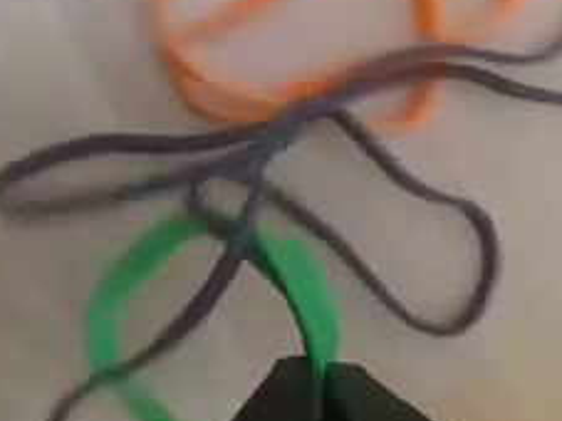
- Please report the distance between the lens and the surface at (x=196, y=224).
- about 0.159 metres
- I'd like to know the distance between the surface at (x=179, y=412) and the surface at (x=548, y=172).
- about 0.094 metres
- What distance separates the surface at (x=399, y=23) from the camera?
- about 0.164 metres
